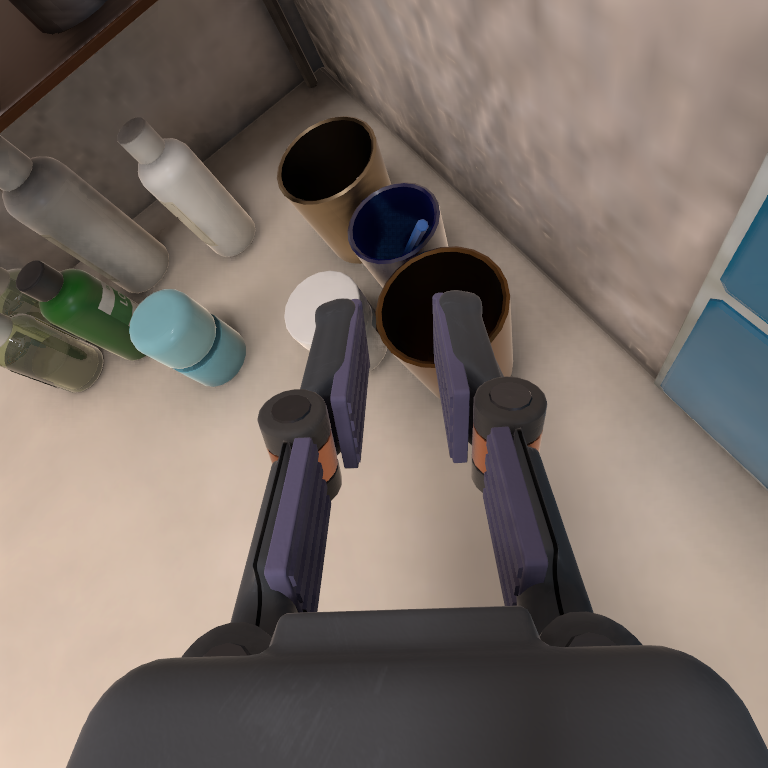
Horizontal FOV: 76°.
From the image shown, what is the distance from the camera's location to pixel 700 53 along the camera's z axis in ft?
0.392

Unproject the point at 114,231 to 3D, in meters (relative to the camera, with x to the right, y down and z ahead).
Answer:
(-0.199, -0.113, 0.361)

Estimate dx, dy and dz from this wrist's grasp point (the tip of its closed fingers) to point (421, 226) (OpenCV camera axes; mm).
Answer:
(13, -67, 92)

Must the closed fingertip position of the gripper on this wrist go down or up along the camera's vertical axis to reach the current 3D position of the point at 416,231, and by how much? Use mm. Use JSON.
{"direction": "up", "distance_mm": 66}

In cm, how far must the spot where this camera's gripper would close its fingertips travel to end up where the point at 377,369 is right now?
17.7

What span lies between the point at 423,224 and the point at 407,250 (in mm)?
54

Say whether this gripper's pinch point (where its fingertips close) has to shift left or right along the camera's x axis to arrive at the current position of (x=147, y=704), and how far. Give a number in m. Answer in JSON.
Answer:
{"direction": "left", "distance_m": 0.029}

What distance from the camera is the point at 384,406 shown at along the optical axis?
0.303m

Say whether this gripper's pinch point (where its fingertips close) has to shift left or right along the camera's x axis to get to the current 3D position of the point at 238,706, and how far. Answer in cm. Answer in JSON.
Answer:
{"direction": "left", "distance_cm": 1.9}

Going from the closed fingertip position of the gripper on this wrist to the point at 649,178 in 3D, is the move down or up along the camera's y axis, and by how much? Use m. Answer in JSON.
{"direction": "up", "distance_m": 0.063}

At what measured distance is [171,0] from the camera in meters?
0.352

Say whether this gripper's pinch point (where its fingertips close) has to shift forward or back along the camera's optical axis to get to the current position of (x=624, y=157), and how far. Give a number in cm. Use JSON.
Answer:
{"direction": "forward", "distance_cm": 3.3}

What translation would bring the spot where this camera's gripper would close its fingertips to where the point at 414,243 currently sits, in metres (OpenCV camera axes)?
(0.011, -0.067, 0.121)

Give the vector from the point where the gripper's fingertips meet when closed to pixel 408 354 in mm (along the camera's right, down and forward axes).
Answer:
(9, -9, 127)

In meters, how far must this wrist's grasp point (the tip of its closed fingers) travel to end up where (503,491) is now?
0.058

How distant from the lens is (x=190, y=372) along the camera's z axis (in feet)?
1.068

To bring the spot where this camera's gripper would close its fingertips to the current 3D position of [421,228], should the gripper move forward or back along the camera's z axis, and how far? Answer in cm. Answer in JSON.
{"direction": "forward", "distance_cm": 9.2}

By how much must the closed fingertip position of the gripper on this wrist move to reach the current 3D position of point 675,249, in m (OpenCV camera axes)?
(0.102, -0.042, 0.041)
